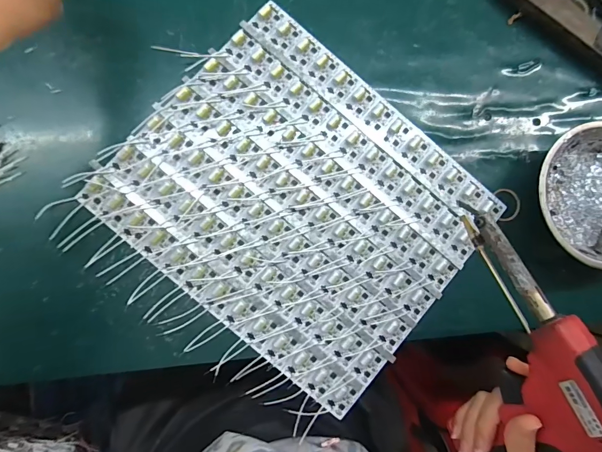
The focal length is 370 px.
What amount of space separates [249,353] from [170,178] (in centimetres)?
16.4

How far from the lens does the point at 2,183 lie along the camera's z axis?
0.332 metres

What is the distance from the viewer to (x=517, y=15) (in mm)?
356

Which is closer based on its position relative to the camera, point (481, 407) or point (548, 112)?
point (481, 407)

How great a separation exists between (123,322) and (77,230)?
86mm

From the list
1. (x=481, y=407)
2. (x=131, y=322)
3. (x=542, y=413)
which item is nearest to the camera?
(x=542, y=413)

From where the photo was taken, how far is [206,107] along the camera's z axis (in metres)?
0.335

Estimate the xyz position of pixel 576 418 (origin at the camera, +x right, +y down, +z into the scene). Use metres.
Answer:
(0.169, 0.118, 0.213)

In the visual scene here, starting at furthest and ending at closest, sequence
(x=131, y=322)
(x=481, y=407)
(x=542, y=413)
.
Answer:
(x=131, y=322), (x=481, y=407), (x=542, y=413)

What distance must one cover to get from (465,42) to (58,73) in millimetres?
372

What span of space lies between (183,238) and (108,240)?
0.061 meters

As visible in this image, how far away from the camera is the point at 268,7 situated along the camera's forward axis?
1.125ft

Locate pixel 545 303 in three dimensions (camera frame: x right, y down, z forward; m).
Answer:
(0.164, 0.052, 0.235)

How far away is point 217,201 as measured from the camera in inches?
13.06

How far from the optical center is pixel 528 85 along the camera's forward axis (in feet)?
1.151

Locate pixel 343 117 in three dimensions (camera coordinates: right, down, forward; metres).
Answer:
(0.040, -0.100, 0.340)

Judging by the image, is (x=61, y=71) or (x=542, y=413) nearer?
(x=542, y=413)

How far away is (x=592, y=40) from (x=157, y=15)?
1.361ft

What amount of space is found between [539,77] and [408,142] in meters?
0.158

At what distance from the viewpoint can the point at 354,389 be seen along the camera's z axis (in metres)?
0.322

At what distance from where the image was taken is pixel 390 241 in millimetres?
329

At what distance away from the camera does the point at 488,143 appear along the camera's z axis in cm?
34.4

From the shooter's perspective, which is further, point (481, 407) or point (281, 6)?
point (281, 6)
